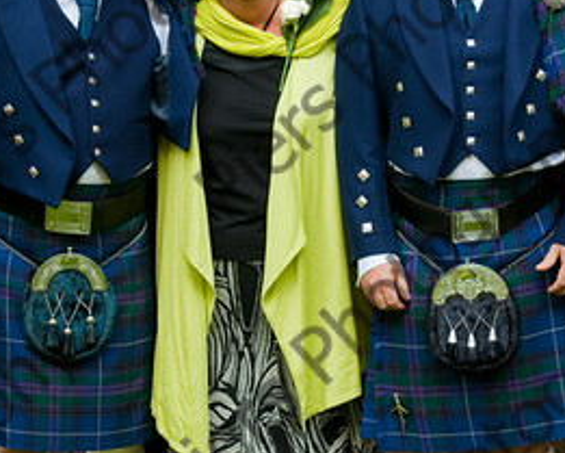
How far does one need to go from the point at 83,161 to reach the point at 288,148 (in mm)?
457

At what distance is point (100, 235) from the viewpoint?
3.11 meters

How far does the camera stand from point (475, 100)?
294cm

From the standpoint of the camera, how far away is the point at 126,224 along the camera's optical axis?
3.16 meters

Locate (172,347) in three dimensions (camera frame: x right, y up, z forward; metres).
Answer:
(-0.25, -0.28, 3.16)

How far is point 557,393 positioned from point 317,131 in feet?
2.59

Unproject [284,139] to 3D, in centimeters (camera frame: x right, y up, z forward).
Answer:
(0, 19, 310)

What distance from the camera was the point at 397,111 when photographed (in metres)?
2.99

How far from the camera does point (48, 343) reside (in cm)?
305

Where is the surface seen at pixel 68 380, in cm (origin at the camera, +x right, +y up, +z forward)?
(-48, -35, 310)

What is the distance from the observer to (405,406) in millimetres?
3066

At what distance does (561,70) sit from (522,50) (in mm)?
92

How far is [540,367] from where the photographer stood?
3.03m

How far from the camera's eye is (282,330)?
3120mm

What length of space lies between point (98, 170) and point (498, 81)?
2.93 feet

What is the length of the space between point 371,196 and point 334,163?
0.18 m

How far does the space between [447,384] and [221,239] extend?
23.9 inches

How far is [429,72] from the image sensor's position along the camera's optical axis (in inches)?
116
